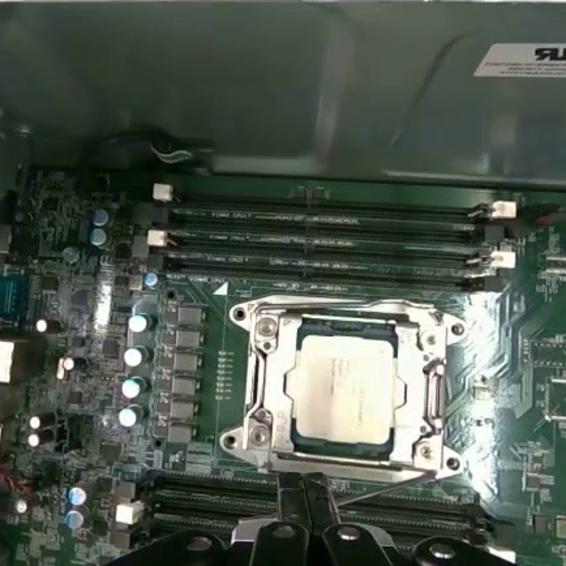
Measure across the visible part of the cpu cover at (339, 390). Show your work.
True span ≈ 8.3 cm
Edge pixels: (245, 386), (443, 395)
Apparent span = √((443 - 245)² + (395 - 386)²) = 198 px
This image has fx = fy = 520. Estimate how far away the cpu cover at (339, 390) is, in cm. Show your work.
Depth = focal length × true span / apparent span = 520 × 8.3 / 198 = 21.8 cm
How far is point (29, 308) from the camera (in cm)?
24.2
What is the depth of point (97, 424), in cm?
23.3
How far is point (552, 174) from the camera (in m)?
0.210
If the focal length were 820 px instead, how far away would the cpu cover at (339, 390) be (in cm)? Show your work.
Depth = focal length × true span / apparent span = 820 × 8.3 / 198 = 34.4 cm
